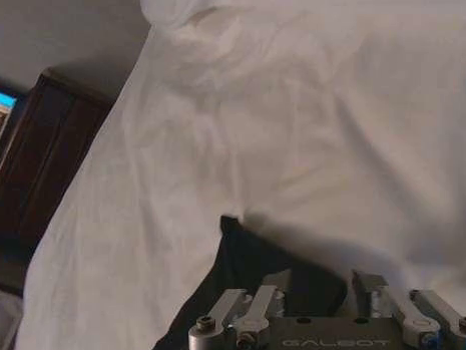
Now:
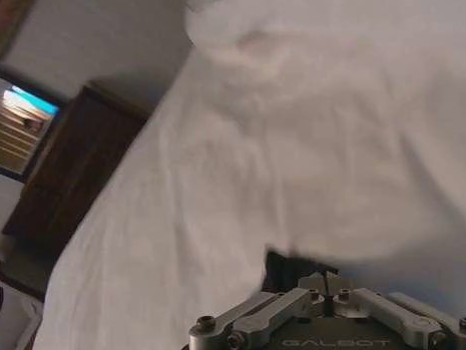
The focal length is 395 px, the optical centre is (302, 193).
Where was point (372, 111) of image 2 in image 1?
[314, 78]
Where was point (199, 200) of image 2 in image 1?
[162, 179]
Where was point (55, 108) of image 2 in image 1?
[14, 101]
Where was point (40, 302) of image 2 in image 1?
[20, 298]
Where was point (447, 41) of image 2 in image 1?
[372, 4]
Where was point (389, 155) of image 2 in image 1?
[328, 119]
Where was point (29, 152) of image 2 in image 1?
out of view
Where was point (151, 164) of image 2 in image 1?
[116, 150]
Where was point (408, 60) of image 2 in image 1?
[344, 26]
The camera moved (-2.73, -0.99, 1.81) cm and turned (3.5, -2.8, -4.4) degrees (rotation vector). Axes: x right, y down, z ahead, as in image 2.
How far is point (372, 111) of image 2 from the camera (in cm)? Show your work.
Match in image 1: (314, 78)
Lens distortion: small
Without the rotation = (314, 78) rotated by (-3.5, 2.8, 4.4) degrees = (341, 105)
Parallax in x = 341 − 372 = -31 px
Pixels from centre = 341 − 302 = 39 px
Depth = (focal length × move right − pixels from centre × move ahead) / parallax = (395 × (-2.73) − 39 × 1.81) / (-31) = (-1078.35 − 70.59) / (-31) = -1148.94 / (-31) = 37.1 cm
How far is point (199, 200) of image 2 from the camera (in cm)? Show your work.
Match in image 1: (162, 179)
Lens distortion: small
Without the rotation = (162, 179) rotated by (-3.5, 2.8, 4.4) degrees = (184, 193)
Parallax in x = 184 − 199 = -15 px
Pixels from centre = 184 − 302 = -118 px
Depth = (focal length × move right − pixels from centre × move ahead) / parallax = (395 × (-2.73) − (-118) × 1.81) / (-15) = (-1078.35 − (-213.58)) / (-15) = -864.77 / (-15) = 57.7 cm
